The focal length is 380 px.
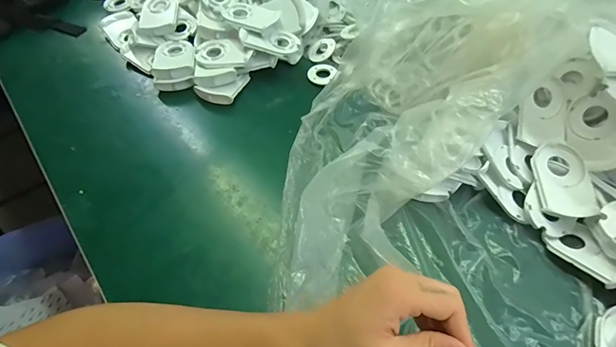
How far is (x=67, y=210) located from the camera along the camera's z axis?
1.383 ft

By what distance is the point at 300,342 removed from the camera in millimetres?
263

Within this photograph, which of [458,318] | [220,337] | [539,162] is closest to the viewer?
[458,318]

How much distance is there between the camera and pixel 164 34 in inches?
23.80

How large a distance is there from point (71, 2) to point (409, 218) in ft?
2.373

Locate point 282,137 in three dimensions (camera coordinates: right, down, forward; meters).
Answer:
(-0.033, -0.047, 0.498)

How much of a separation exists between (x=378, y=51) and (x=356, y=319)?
0.293 metres

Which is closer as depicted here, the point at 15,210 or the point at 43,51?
the point at 43,51

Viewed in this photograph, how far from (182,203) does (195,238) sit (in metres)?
0.047

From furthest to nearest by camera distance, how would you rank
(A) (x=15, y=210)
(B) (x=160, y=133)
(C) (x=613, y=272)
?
(A) (x=15, y=210)
(B) (x=160, y=133)
(C) (x=613, y=272)

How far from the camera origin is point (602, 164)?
1.322 feet

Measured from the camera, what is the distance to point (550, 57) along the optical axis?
418 millimetres

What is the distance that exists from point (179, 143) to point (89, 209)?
12.8 centimetres

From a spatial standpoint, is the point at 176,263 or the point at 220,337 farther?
the point at 176,263

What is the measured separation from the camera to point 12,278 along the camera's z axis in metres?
1.133

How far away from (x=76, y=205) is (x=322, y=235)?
277 mm

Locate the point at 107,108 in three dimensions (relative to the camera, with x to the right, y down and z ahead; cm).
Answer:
(-27.3, -8.8, 52.2)

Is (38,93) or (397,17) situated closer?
(397,17)

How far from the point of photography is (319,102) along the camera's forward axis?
0.481m

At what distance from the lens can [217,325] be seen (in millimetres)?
292

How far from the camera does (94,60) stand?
1.985ft

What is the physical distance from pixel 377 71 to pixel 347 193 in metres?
0.149

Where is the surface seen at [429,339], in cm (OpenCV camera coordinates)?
(8.1, 11.0, 25.4)
